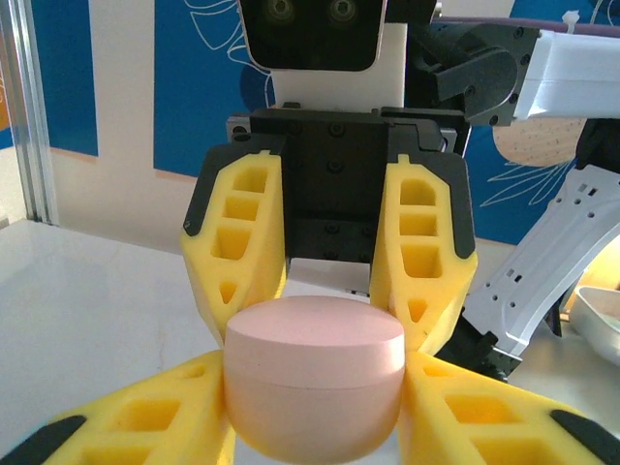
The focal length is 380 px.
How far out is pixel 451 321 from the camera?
0.103 m

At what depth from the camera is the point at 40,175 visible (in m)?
0.732

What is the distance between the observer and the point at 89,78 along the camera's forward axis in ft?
2.174

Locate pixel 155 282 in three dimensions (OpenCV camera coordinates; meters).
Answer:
(-0.251, 0.082, 0.615)

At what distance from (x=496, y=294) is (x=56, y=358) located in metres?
0.508

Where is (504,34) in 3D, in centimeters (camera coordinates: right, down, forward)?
(10.9, -11.1, 21.2)

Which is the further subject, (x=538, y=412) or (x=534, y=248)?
(x=534, y=248)

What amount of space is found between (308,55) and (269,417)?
0.355ft

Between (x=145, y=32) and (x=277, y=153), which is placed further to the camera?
(x=145, y=32)

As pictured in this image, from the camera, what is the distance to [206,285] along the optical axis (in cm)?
10.1

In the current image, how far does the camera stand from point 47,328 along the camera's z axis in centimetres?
49.0

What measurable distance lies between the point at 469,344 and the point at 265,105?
482 mm

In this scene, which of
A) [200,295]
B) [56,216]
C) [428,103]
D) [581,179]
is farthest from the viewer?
[56,216]

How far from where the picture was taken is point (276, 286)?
0.124 metres

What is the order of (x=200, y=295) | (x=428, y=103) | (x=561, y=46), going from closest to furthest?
(x=200, y=295) → (x=428, y=103) → (x=561, y=46)

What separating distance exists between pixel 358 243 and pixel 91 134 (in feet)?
2.354

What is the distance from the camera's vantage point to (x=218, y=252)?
112 mm

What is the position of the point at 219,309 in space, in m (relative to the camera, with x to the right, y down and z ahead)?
(-0.023, 0.020, 0.097)

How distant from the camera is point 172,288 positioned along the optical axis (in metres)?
0.610

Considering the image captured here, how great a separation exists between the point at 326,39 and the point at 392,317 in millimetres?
87

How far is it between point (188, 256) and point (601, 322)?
743 millimetres

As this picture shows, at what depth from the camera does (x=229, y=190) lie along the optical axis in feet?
0.390

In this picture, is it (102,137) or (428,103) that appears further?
(102,137)
